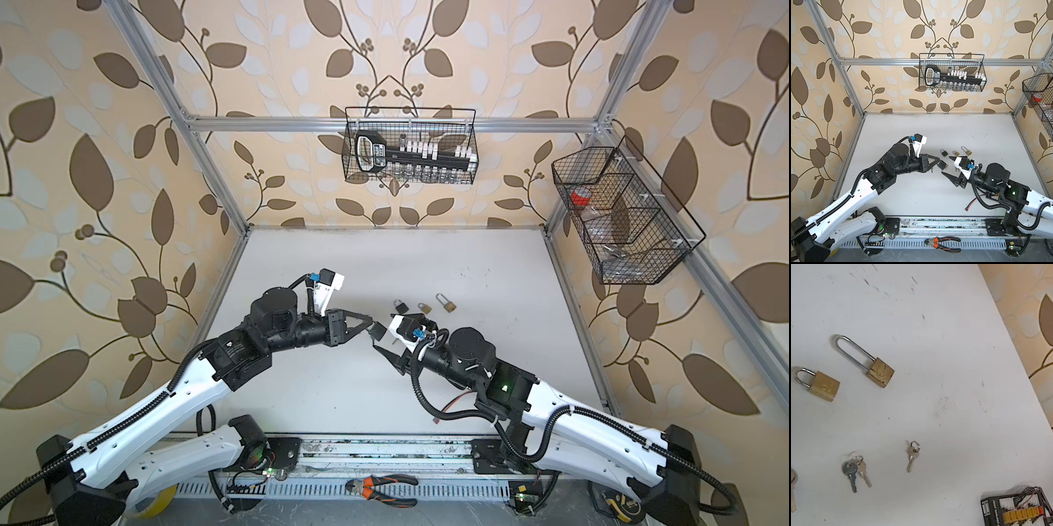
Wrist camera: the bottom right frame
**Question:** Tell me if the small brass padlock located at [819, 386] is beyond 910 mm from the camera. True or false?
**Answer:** false

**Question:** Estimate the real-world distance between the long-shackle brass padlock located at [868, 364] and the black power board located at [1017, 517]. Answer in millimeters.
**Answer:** ~293 mm

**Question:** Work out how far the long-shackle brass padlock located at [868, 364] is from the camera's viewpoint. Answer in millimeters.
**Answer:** ~458 mm

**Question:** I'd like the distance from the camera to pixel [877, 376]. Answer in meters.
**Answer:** ~0.449 m

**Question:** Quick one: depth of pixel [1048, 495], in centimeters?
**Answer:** ~55.5 cm

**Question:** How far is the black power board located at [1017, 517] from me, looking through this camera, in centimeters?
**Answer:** ~45.4 cm

